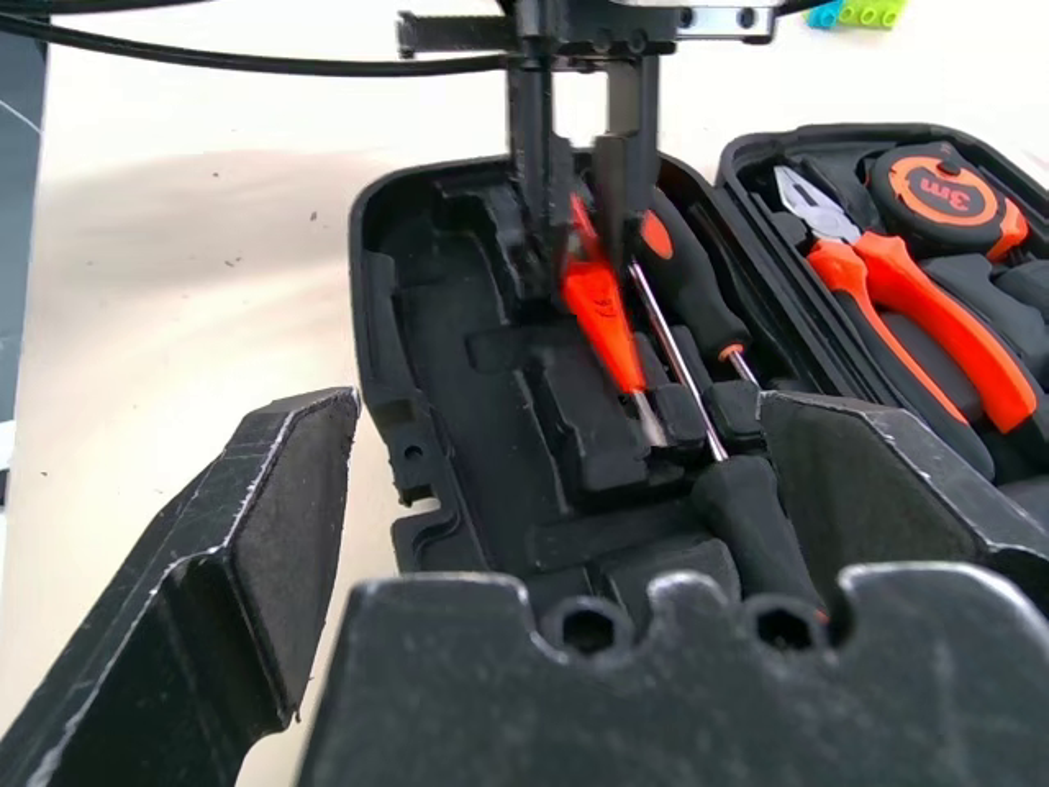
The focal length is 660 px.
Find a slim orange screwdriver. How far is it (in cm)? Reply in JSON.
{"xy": [592, 287], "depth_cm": 21.3}
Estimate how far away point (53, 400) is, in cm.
20.3
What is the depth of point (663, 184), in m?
0.265
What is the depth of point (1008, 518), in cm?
6.0
